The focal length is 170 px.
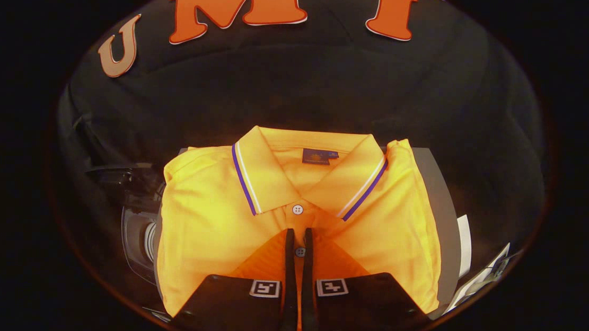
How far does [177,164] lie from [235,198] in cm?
11.3

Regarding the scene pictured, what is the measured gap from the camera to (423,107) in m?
0.530

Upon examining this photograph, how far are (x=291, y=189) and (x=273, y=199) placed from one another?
0.080 feet

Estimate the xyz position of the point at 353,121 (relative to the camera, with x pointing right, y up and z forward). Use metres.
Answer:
(0.227, 0.194, 0.620)

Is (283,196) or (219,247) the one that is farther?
(283,196)

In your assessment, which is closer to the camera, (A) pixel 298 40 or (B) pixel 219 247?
(B) pixel 219 247

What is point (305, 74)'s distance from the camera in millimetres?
443

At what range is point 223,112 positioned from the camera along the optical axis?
1.789ft

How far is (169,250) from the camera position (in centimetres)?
12.7

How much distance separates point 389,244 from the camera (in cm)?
13.4

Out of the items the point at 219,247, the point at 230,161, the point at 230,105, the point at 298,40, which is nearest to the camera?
the point at 219,247

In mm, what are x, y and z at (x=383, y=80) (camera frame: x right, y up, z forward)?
(286, 322, 448)

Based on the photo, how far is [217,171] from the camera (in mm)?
202

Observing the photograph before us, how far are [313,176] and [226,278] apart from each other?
0.528 feet

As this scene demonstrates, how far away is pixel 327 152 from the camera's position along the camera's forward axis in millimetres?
231

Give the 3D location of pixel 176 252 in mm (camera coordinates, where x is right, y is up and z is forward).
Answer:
(-124, -103, 127)

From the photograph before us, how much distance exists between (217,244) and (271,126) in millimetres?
547

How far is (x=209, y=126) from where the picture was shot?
598 mm

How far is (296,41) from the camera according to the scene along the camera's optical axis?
0.343m

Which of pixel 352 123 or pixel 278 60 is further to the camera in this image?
pixel 352 123

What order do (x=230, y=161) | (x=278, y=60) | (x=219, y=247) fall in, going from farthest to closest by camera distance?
1. (x=278, y=60)
2. (x=230, y=161)
3. (x=219, y=247)

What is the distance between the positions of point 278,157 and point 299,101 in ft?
1.260

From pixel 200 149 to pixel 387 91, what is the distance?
59.4 cm
